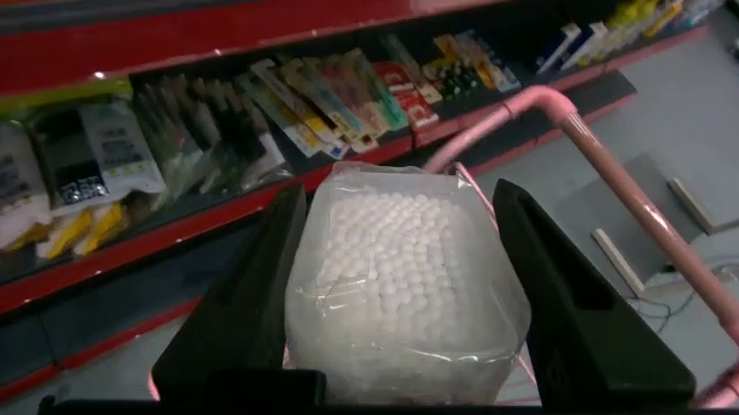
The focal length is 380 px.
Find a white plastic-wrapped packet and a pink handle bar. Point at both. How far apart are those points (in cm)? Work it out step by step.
White plastic-wrapped packet: pixel (24, 196), depth ≈ 51.9 cm
Pink handle bar: pixel (539, 97), depth ≈ 49.4 cm
Offset across the image ≈ 70.0 cm
Depth offset = 51.9 - 49.4 = 2.5 cm
Total distance = √(offset across the image² + depth offset²) = √(70.0² + 2.5²) = 70.0 cm
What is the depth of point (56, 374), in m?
0.875
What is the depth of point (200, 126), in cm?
66.2
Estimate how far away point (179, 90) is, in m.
0.676
